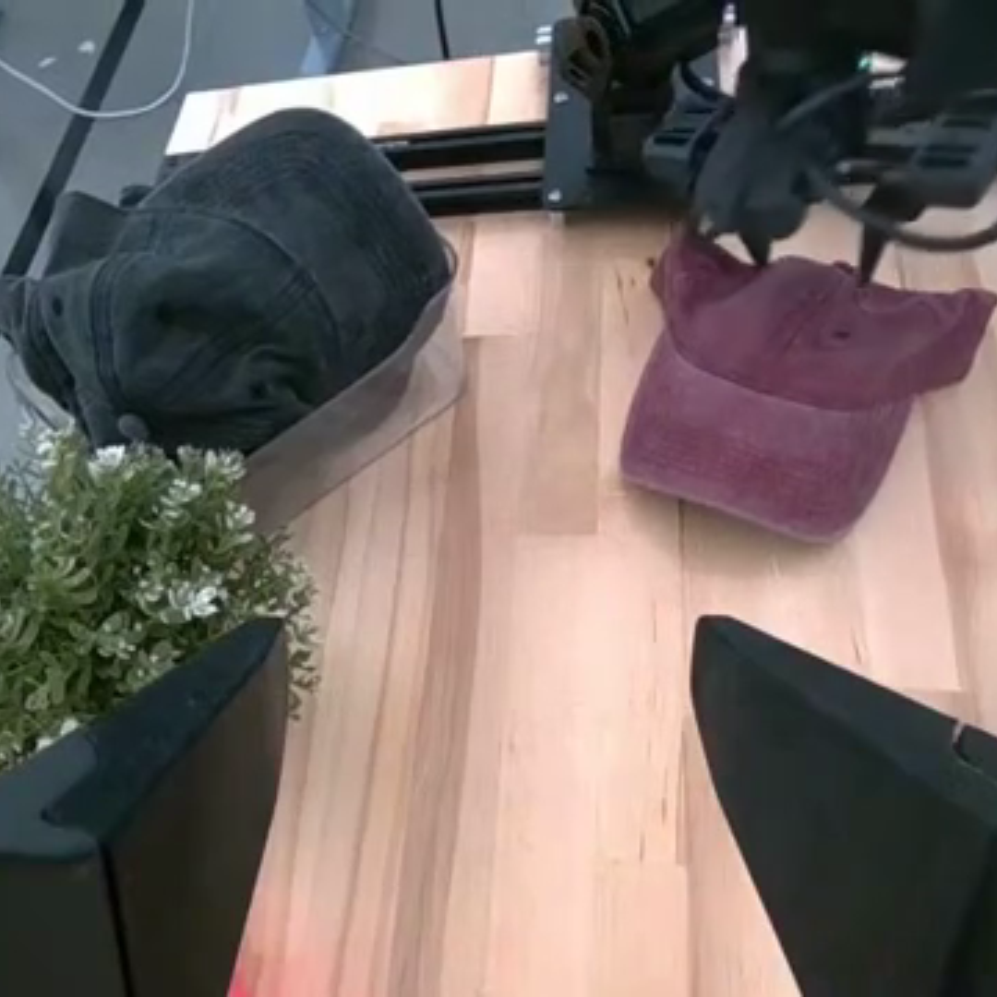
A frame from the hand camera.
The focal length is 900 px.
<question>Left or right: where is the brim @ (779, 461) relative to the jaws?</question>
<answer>right</answer>
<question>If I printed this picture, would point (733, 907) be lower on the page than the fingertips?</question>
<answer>yes</answer>
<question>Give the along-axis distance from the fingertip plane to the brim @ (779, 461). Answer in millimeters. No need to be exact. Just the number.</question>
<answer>366</answer>
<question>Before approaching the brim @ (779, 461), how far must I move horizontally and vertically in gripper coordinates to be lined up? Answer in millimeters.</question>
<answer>right by 185, down by 86</answer>
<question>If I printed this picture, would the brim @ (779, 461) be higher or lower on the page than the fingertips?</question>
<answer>higher</answer>
